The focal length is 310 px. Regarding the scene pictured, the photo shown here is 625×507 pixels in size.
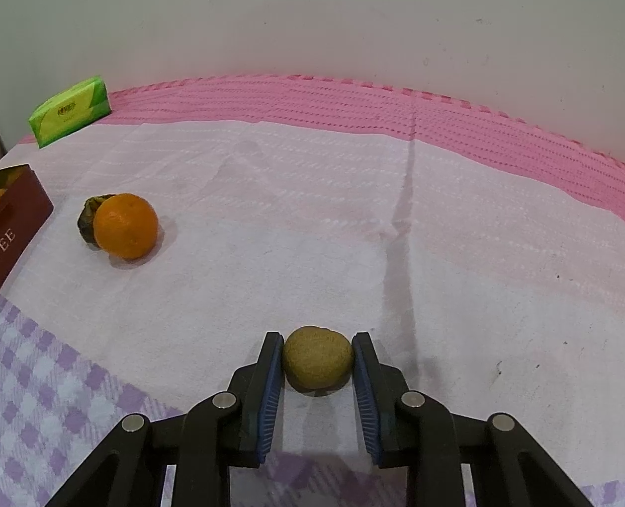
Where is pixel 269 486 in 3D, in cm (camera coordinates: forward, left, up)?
(8.8, 1.6, -8.5)

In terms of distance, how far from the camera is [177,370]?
0.119 meters

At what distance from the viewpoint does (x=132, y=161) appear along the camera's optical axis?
0.240 m

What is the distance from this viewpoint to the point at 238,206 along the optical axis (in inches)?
7.42

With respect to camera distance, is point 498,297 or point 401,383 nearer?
point 401,383

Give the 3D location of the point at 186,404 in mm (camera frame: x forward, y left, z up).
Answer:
(108, 52, -62)

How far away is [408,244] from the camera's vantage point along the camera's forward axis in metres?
0.161

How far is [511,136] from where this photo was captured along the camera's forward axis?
272 mm

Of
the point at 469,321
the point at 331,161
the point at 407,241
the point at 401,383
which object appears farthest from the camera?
the point at 331,161

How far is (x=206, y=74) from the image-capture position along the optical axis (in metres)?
0.391

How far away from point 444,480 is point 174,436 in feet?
0.221

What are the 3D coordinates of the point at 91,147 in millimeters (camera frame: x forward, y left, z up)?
(277, 260, 128)

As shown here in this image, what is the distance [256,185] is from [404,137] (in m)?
0.140

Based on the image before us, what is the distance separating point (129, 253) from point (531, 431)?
22.3 cm

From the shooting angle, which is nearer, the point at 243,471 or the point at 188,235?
the point at 243,471

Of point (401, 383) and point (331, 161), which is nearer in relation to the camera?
point (401, 383)

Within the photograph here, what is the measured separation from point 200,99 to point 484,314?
0.377 metres

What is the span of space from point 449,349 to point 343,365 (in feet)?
0.170

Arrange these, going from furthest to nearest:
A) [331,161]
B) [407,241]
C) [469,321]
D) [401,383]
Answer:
1. [331,161]
2. [407,241]
3. [469,321]
4. [401,383]

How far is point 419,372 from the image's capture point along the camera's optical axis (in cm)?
11.4

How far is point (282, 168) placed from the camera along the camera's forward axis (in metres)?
0.216

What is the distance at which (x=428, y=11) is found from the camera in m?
0.261

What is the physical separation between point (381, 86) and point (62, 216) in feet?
1.225
